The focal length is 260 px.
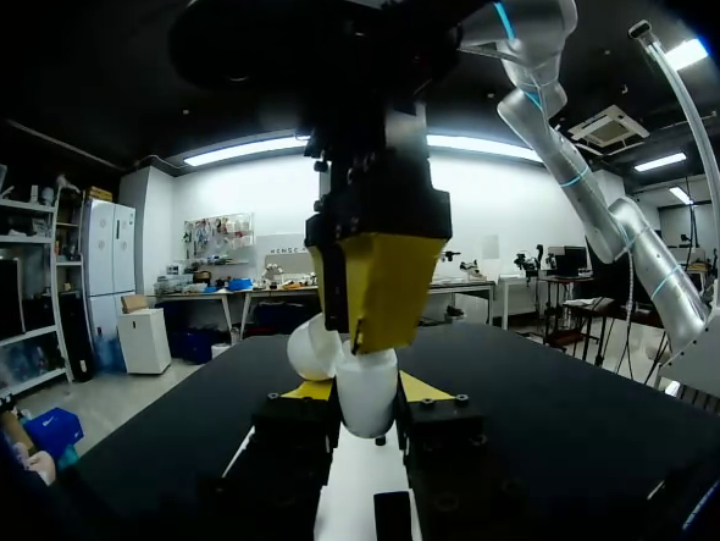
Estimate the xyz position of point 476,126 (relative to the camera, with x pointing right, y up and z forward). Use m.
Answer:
(1.510, 1.920, 2.763)

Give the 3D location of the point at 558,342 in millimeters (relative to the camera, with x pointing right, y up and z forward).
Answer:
(2175, -785, 2134)

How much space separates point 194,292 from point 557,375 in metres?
3.173

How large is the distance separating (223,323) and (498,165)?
438.7cm

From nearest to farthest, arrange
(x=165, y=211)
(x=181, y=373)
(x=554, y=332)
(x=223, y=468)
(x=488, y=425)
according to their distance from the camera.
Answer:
(x=223, y=468)
(x=488, y=425)
(x=181, y=373)
(x=554, y=332)
(x=165, y=211)

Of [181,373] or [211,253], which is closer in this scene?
[181,373]

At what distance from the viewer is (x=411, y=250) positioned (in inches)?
2.54

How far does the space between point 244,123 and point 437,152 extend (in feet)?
8.543

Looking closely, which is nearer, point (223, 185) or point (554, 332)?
point (554, 332)

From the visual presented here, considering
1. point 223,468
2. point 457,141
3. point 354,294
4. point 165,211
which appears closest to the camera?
point 354,294

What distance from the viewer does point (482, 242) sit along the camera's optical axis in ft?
9.360

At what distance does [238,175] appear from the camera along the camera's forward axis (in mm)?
3123

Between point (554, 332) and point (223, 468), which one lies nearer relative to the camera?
point (223, 468)

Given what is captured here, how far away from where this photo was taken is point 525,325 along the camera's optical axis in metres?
3.233

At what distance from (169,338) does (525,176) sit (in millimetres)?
5354

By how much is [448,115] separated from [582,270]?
2737 millimetres

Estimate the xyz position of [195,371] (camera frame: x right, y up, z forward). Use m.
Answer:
(-0.315, -0.189, 0.390)

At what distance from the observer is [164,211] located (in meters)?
2.906

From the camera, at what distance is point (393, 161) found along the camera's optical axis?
0.200ft

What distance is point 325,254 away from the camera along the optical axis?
97 millimetres

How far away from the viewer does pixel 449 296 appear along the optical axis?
317.0 centimetres

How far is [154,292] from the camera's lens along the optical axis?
99.91 inches

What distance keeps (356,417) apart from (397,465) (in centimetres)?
14.7
